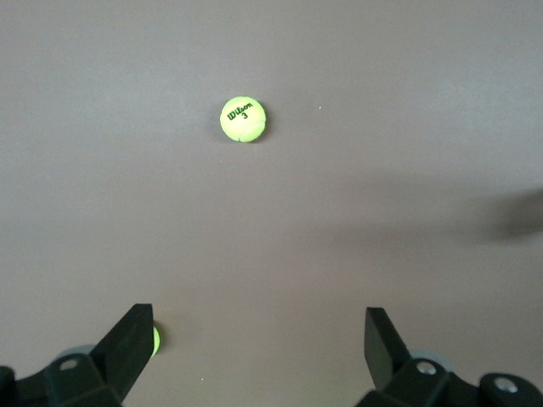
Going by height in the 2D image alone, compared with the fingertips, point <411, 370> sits lower.
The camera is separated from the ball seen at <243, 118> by 0.52 meters.
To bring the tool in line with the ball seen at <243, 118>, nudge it left.
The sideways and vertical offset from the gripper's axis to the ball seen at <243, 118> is 0.05 meters to the left and 0.14 meters up.
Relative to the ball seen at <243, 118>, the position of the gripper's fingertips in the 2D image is lower.
